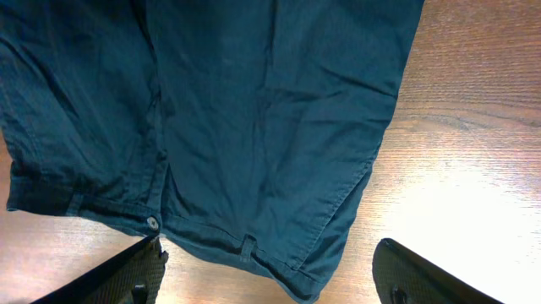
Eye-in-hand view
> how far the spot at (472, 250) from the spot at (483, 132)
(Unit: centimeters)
12.2
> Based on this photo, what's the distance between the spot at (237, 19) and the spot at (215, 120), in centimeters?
9.9
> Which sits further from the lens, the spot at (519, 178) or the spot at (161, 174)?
spot at (161, 174)
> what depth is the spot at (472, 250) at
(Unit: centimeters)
27.2
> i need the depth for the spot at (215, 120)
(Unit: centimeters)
28.6
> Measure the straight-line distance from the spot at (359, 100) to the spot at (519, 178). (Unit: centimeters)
15.8
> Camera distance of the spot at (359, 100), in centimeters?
25.1
